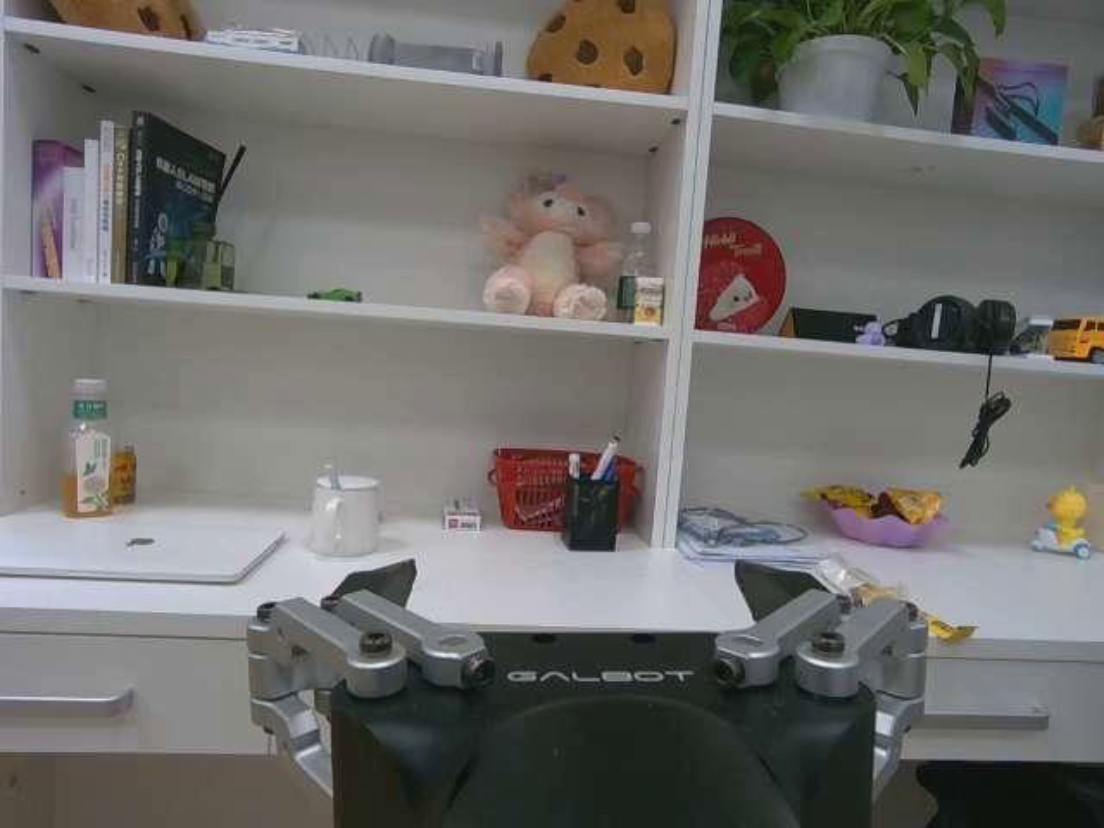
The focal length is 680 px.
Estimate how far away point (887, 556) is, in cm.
112.6
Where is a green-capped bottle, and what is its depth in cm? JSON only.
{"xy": [87, 452], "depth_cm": 98.3}
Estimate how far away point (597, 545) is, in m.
1.024
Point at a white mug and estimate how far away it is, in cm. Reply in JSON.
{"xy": [342, 514], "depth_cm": 89.3}
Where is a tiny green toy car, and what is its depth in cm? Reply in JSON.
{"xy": [337, 294], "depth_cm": 104.3}
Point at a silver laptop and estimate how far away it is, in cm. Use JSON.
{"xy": [140, 549], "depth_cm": 83.0}
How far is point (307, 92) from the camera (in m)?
1.043
